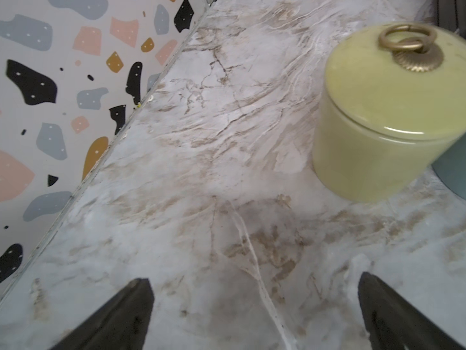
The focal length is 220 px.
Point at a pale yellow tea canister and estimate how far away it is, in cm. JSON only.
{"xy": [410, 91], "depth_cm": 10.2}
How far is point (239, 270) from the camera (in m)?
0.160
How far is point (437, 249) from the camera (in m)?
0.150
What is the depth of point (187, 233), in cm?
17.9
